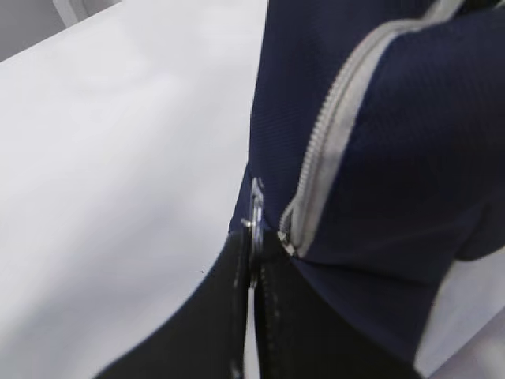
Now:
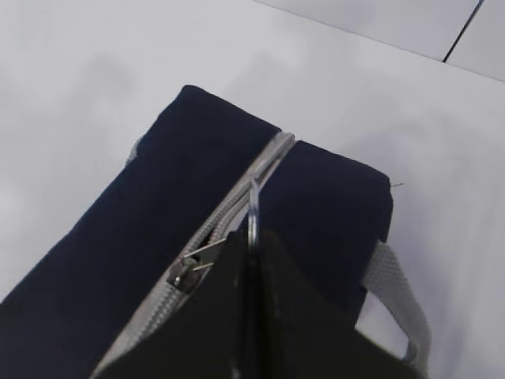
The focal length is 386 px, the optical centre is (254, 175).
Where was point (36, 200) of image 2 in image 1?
[178, 105]
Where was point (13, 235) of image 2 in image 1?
[151, 126]
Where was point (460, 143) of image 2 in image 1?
out of view
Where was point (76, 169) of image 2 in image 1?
[217, 87]
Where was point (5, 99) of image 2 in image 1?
[169, 43]
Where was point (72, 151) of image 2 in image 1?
[217, 76]
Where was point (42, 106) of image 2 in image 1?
[198, 48]
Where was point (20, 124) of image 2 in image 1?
[177, 57]
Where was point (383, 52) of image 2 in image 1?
out of view
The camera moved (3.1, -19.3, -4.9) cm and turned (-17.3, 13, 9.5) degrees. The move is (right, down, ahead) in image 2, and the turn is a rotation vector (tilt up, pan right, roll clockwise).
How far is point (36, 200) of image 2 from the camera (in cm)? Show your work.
In image 1: (178, 105)
Lens distortion: small
Without the rotation = (178, 105) rotated by (17.3, -13, -9.5) degrees = (42, -13)
Disparity in y = -13 − 200 = -213 px
Pixels from centre = -13 − 175 = -188 px
Depth = (focal length × move down − pixels from centre × move ahead) / disparity = (386 × (-19.3) − (-188) × (-4.9)) / (-213) = (-7449.8 − 921.2) / (-213) = -8371 / (-213) = 39.3 cm
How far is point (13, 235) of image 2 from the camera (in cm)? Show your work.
In image 1: (151, 126)
Lens distortion: small
Without the rotation = (151, 126) rotated by (17.3, -13, -9.5) degrees = (15, 17)
Disparity in y = 17 − 235 = -218 px
Pixels from centre = 17 − 175 = -158 px
Depth = (focal length × move down − pixels from centre × move ahead) / disparity = (386 × (-19.3) − (-158) × (-4.9)) / (-218) = (-7449.8 − 774.2) / (-218) = -8224 / (-218) = 37.7 cm
